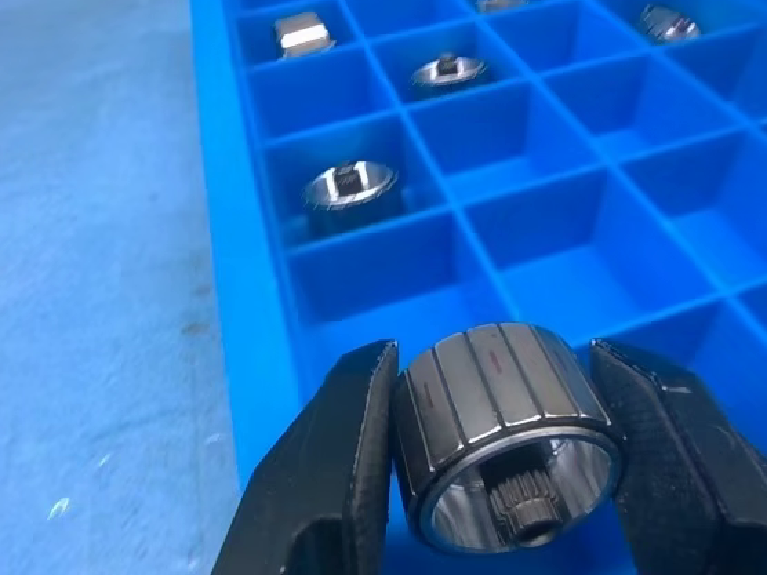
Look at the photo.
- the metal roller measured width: 0.032 m
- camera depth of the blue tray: 0.122 m
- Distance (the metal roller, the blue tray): 0.077 m
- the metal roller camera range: 0.076 m
